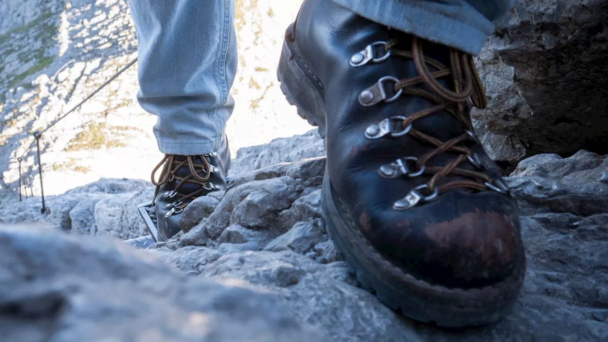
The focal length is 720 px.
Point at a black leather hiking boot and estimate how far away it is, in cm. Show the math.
Position in the image: (186, 185)
Endpoints: (156, 218), (227, 139)
Size in pixels = √((227 - 156)² + (218 - 139)²) = 106 px
Real size ≈ 14.3 cm
Depth = focal length × real size / size in pixels = 720 × 14.3 / 106 = 97.1 cm
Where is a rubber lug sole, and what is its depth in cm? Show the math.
Position in the image: (367, 255)
Endpoints: (277, 71), (460, 326)
Size in pixels = √((460 - 277)² + (326 - 71)²) = 314 px
Real size ≈ 23.3 cm
Depth = focal length × real size / size in pixels = 720 × 23.3 / 314 = 53.4 cm
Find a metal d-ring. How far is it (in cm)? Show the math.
Position in the image: (401, 168)
Endpoints: (378, 171), (423, 166)
Size in pixels = √((423 - 378)² + (171 - 166)²) = 45 px
Real size ≈ 3.5 cm
Depth = focal length × real size / size in pixels = 720 × 3.5 / 45 = 56.0 cm
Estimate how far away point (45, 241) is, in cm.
35.4
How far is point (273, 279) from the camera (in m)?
0.523
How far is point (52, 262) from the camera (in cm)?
34.9
